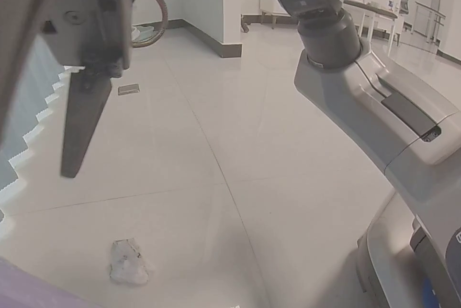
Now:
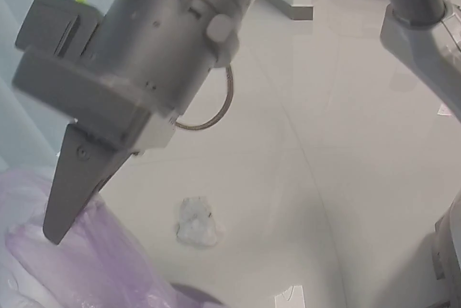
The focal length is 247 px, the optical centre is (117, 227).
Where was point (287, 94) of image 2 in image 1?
[213, 131]
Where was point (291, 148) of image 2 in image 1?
[216, 183]
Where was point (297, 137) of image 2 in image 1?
[222, 172]
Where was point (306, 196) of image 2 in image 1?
[231, 228]
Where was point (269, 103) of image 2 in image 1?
[196, 140]
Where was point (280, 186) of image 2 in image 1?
[206, 221]
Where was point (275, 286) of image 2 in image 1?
out of view
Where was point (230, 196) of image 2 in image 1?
[160, 233]
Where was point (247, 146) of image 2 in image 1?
[175, 184]
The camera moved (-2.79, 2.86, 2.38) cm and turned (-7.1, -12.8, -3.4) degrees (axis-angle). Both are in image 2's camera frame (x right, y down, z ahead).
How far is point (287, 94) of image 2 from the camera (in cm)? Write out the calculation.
In image 1: (213, 131)
Lens distortion: too large to triangulate
Depth by eye: about 71.1 cm
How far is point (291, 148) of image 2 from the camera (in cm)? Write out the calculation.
In image 1: (216, 183)
Lens distortion: too large to triangulate
Depth by eye: about 59.9 cm
